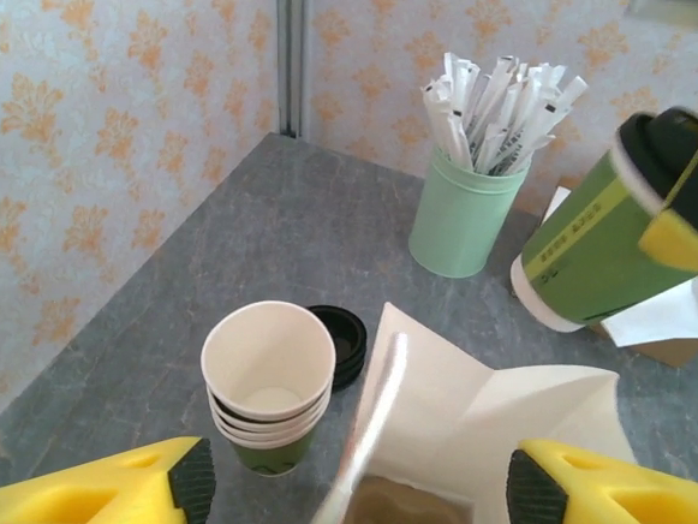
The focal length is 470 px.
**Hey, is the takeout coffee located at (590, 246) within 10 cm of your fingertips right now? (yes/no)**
no

